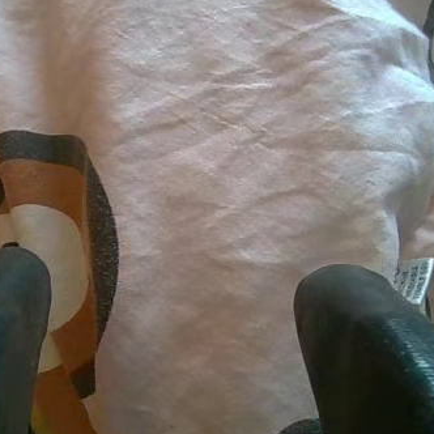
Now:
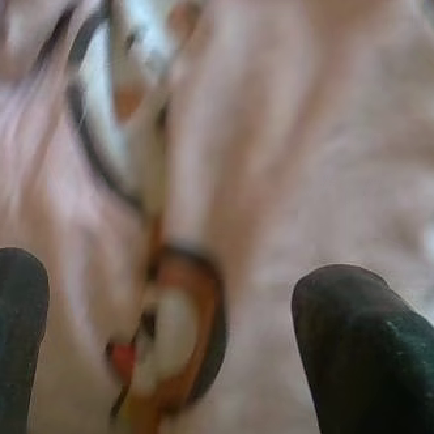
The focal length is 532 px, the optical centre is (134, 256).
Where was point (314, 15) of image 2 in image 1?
out of view
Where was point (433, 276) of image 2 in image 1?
[365, 41]
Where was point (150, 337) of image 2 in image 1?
hidden
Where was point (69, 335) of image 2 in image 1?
out of view
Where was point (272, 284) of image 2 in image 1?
[155, 118]
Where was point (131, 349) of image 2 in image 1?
hidden
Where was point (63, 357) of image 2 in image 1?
out of view
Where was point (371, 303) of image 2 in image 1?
on the gripper
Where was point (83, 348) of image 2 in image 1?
out of view
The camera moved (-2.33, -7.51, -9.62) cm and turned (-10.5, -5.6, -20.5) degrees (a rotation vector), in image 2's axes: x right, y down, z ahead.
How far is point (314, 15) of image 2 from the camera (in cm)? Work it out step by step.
Same point in image 1: out of view, so can't triangulate
Depth by eye ≈ 25.8 cm
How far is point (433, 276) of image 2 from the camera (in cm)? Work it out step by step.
Same point in image 1: (365, 41)
Lens distortion: small
Corrected for the turn = (365, 41) rotated by (10.5, 5.6, 20.5) degrees = (542, 26)
Parallax in y = 26 − 276 = -250 px
Pixels from centre = 26 − 256 = -230 px
Depth = (focal length × move down − pixels from centre × move ahead) / parallax = (532 × (-7.51) − (-230) × (-9.62)) / (-250) = (-3995.32 − 2212.6) / (-250) = -6207.92 / (-250) = 24.8 cm
